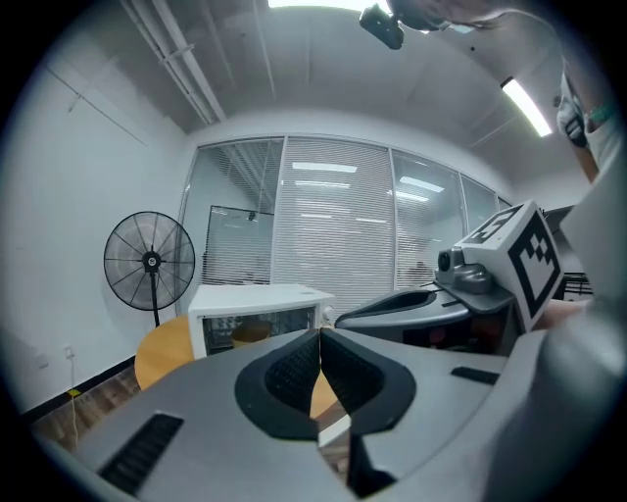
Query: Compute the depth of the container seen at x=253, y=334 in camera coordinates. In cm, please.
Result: 47.0
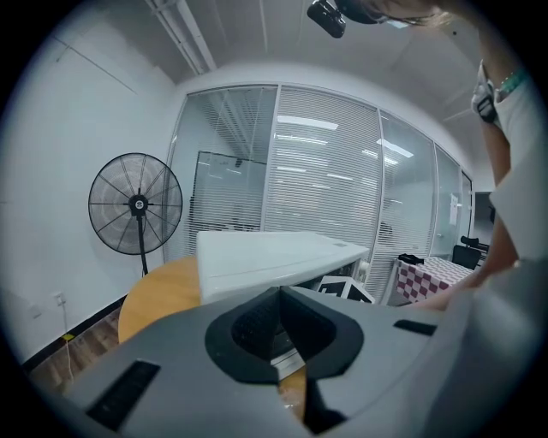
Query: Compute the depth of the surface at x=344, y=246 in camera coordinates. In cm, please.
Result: 32.7
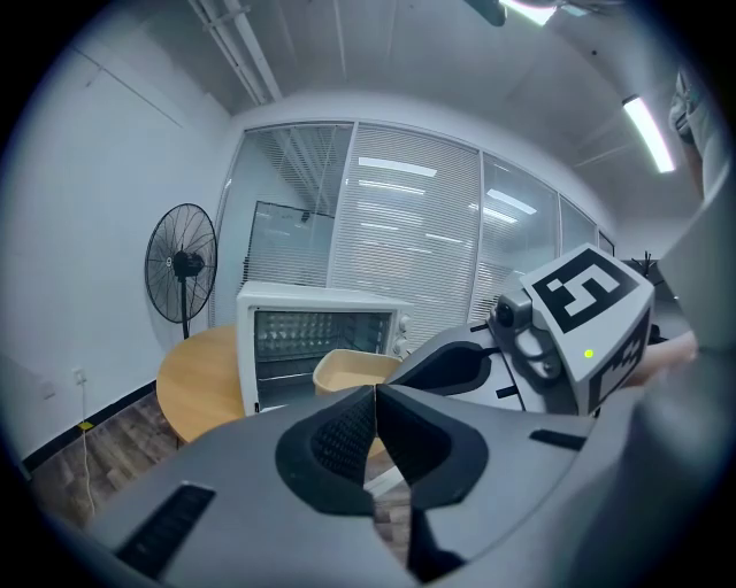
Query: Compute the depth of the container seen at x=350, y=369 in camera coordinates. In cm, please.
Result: 27.5
